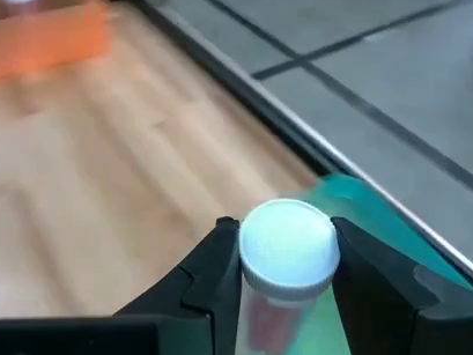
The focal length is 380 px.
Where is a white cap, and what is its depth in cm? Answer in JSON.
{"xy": [289, 252], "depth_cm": 8.9}
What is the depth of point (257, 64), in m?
1.949
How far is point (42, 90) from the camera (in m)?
0.420
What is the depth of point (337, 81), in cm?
189.9
